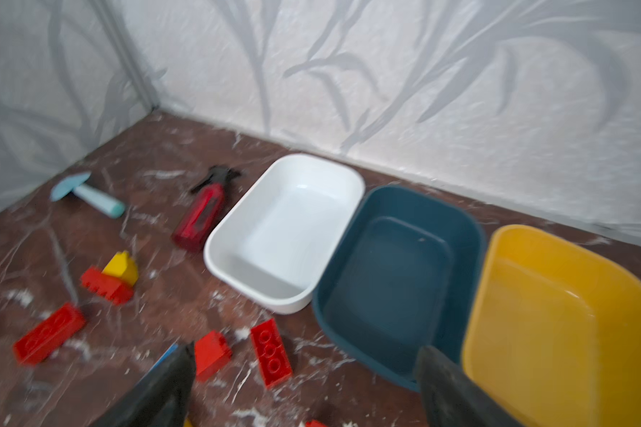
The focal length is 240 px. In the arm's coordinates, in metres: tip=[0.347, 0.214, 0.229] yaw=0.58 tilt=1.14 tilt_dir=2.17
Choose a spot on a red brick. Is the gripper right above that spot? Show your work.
Red brick: pixel (270, 358)
Where the gripper would land: (308, 400)
Offset right in the picture ≈ -0.044 m
Offset up in the picture ≈ 0.037 m
Picture right, in the arm's axes = (cos(yaw), sin(yaw)) = (cos(0.58), sin(0.58)) = (0.836, 0.548)
Picture up, in the arm's axes = (-sin(yaw), cos(yaw)) = (-0.548, 0.836)
Move = offset right × picture right + offset up × picture up = -0.044 × (0.836, 0.548) + 0.037 × (-0.548, 0.836) = (-0.057, 0.007) m
Goal = tip + move = (0.347, 0.214) + (-0.057, 0.007) = (0.290, 0.221) m
Distance to move = √((-0.057)² + 0.007²) = 0.057 m
Lined up (within 0.02 m)? 0.057 ≥ 0.02, so no
